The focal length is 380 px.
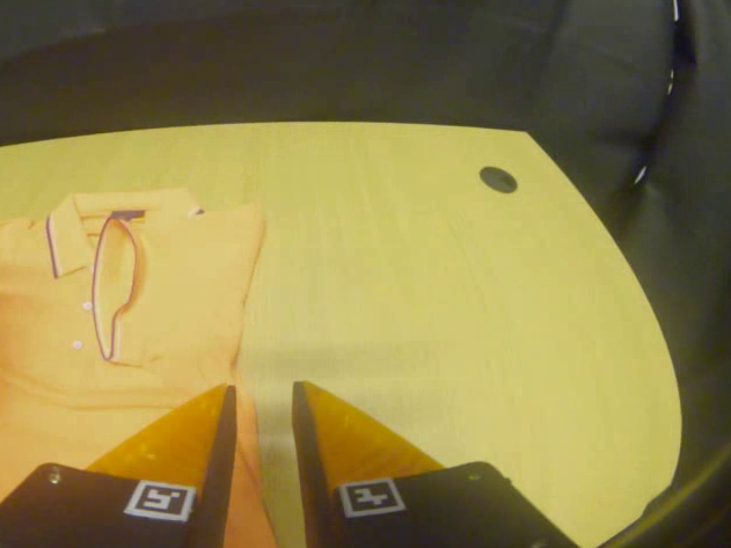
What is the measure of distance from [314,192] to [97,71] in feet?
1.243

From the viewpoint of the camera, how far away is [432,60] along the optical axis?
0.457 m

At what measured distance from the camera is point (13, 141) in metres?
0.385

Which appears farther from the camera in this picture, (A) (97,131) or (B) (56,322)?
(A) (97,131)

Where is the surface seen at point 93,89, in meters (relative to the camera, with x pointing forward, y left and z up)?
(0.368, 0.380, 0.302)

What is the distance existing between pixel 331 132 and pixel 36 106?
48.4 centimetres

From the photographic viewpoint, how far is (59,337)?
22.9 cm

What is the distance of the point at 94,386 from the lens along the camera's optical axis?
0.704 ft

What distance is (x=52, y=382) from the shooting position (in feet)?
0.667

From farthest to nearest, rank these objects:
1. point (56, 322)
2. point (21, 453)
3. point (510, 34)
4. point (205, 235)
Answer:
point (510, 34) > point (205, 235) > point (56, 322) > point (21, 453)

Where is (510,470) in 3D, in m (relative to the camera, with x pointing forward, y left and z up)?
(0.231, -0.121, -0.168)

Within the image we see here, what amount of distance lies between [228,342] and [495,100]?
562 mm

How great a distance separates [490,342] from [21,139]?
75.7 centimetres

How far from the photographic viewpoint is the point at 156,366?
23.4cm

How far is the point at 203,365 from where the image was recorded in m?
0.241

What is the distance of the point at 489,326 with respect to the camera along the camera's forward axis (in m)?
0.316

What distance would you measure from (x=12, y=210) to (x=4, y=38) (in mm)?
322

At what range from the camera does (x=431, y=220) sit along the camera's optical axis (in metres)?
0.397

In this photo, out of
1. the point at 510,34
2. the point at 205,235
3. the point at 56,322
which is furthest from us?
the point at 510,34

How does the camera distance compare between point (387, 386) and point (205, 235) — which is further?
point (205, 235)

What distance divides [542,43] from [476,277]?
45.7 centimetres

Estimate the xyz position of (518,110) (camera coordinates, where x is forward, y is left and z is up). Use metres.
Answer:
(0.550, -0.283, 0.296)
